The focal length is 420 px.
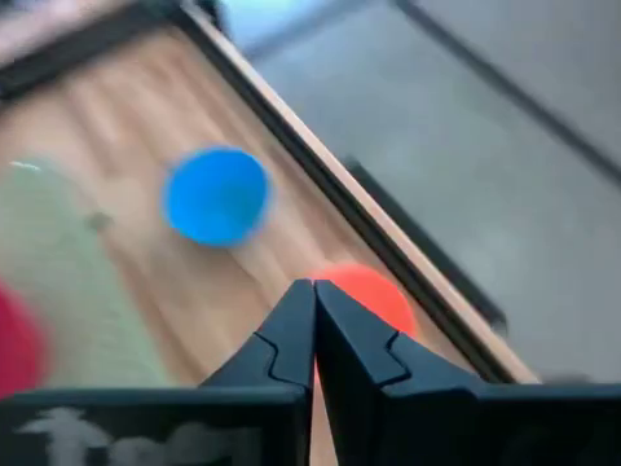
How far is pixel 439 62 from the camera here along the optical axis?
1.74m

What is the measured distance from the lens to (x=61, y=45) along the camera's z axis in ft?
1.97

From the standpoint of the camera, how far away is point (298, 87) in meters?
1.69

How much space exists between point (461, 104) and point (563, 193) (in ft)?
1.60

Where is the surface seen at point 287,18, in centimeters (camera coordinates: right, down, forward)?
(-10.3, -95.3, 186.3)

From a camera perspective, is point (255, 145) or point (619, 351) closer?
point (255, 145)

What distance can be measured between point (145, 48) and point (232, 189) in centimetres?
29.1

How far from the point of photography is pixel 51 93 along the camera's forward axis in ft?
1.91

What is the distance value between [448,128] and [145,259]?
1394 mm

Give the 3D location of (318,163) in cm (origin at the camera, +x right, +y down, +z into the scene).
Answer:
(0.9, -8.5, 51.9)

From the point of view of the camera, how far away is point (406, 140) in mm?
1583

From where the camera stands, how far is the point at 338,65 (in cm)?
174.0

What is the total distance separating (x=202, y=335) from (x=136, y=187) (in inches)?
8.30

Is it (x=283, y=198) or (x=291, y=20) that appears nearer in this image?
(x=283, y=198)

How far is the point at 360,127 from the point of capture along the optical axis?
5.274 feet

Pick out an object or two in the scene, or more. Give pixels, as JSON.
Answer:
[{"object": "orange bowl", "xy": [368, 297]}]

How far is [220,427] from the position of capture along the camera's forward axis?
0.117 feet

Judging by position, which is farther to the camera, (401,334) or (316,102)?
(316,102)
